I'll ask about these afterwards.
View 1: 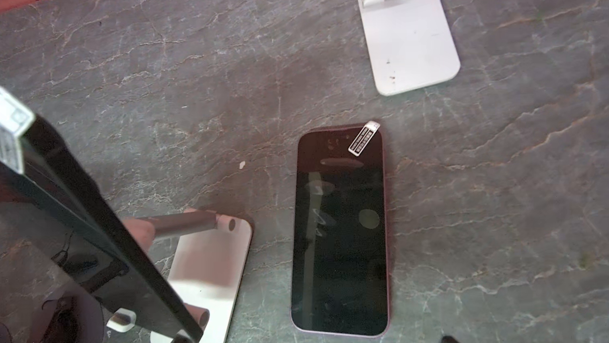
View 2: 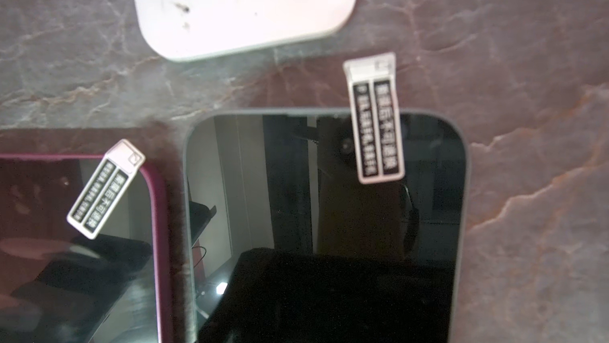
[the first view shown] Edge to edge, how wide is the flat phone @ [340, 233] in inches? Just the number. 2.8
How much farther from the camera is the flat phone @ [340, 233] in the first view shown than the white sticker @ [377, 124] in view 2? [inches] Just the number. 5.0
